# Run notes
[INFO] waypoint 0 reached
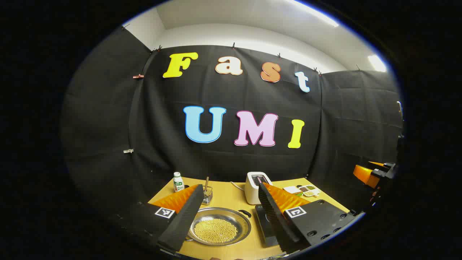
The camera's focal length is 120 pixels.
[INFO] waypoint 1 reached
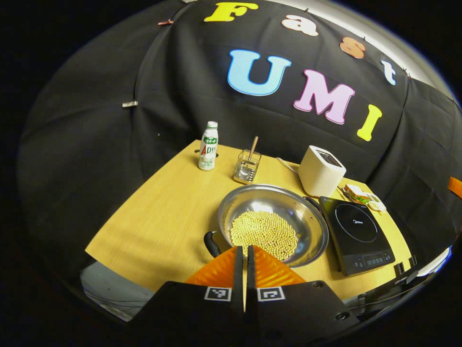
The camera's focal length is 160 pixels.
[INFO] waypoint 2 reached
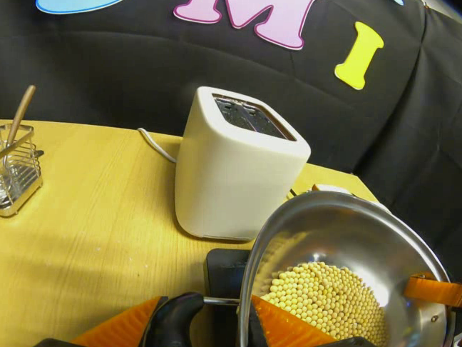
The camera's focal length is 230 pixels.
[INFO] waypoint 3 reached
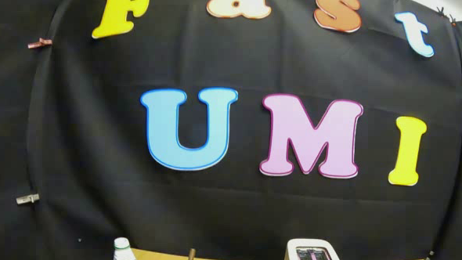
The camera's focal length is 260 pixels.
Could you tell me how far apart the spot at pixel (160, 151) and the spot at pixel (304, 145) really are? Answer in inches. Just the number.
19.8
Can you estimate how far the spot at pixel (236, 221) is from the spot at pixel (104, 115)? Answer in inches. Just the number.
26.7
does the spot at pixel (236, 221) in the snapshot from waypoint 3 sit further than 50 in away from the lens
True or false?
False
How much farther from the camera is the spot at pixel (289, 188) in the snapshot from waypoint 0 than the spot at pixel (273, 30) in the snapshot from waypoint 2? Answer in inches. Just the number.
6.2
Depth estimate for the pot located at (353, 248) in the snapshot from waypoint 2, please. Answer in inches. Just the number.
9.0
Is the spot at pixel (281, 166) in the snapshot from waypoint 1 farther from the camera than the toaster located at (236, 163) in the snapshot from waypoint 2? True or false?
True
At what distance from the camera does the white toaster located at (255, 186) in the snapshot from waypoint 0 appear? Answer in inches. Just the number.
21.9
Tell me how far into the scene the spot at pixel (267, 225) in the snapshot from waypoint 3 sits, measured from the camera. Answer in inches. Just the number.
33.1
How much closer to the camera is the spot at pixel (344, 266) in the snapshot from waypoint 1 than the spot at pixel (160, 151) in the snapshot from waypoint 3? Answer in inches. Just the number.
26.1
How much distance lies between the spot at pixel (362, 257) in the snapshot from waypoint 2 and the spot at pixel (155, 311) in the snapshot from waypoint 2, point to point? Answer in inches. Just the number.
9.5
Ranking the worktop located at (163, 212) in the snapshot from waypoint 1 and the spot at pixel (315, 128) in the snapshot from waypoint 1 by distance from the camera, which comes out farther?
spot at pixel (315, 128) in the snapshot from waypoint 1
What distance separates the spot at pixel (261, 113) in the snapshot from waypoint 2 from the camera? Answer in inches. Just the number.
12.9
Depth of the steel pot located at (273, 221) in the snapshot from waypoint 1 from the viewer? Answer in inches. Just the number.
15.3
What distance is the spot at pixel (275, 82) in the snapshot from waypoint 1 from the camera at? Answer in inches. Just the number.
27.1
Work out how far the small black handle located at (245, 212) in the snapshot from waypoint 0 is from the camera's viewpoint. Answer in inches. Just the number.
18.5
